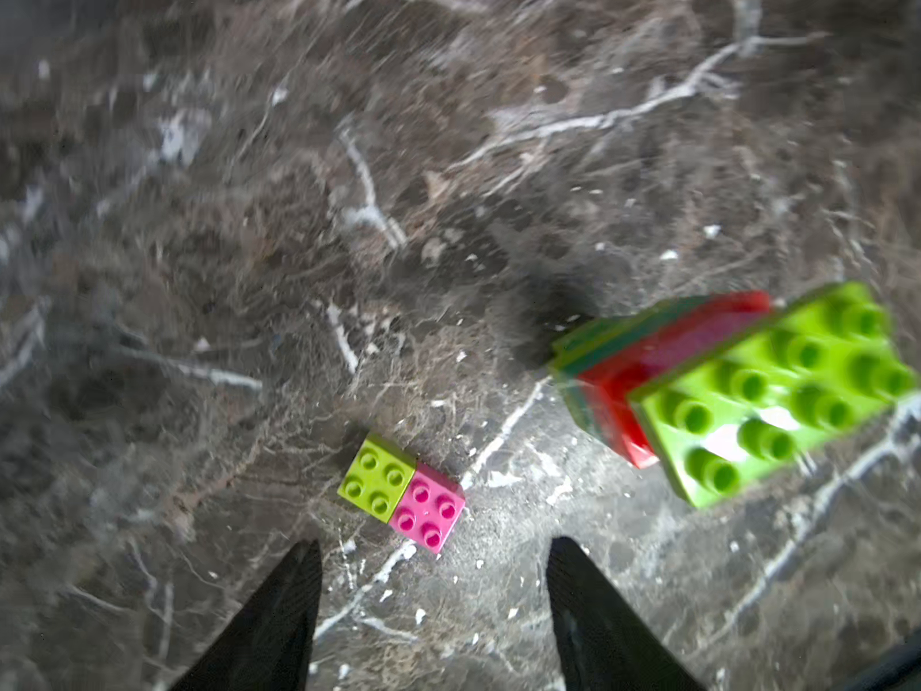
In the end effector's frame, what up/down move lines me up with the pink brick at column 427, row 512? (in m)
0.08m down

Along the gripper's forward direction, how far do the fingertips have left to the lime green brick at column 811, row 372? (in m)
Approx. 0.02m

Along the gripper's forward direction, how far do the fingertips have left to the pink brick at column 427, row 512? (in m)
Approx. 0.08m

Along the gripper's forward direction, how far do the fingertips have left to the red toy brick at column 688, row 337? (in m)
Approx. 0.05m

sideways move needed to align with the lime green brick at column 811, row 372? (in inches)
4in right

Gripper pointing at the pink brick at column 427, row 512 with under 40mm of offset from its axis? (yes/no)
No

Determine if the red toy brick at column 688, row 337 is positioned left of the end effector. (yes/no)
No

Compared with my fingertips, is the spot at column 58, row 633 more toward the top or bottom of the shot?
Bottom

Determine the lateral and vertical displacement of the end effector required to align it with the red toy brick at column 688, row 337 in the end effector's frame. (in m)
0.09m right, then 0.03m up

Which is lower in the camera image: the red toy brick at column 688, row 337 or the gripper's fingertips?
The gripper's fingertips

